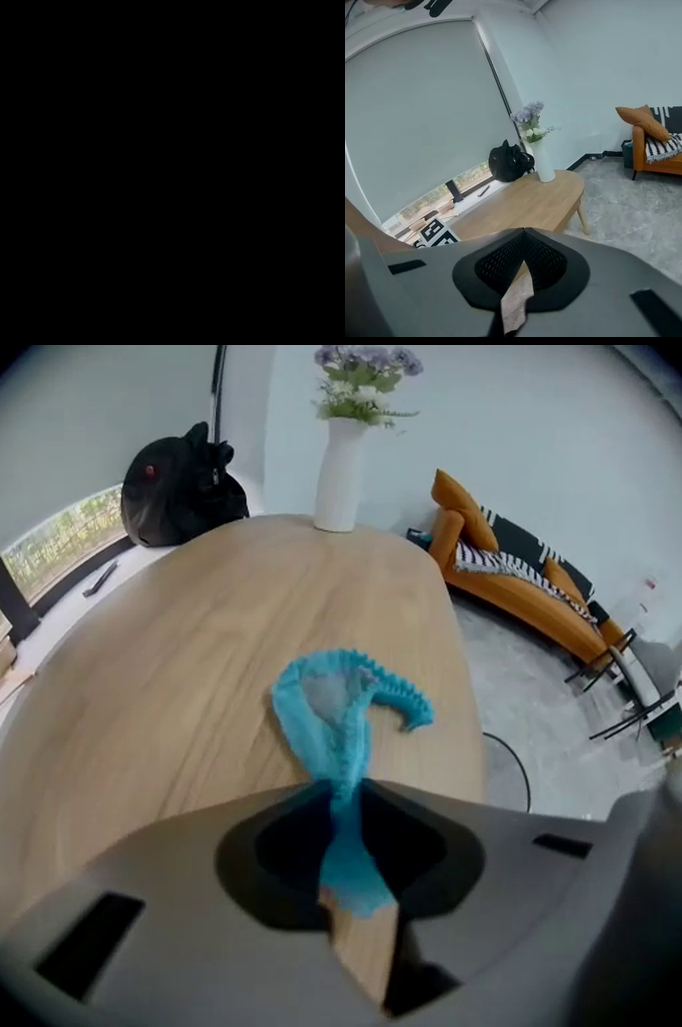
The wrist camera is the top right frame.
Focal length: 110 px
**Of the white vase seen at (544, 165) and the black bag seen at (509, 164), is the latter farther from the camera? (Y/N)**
Y

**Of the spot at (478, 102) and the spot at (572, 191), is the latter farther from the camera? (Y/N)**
N

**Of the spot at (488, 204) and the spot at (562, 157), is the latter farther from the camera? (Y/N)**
Y

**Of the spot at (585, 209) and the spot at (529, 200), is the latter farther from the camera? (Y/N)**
N

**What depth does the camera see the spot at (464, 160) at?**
It's 106.3 cm away.

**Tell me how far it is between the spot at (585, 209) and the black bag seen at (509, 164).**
Roughly 77.3 cm in a straight line.

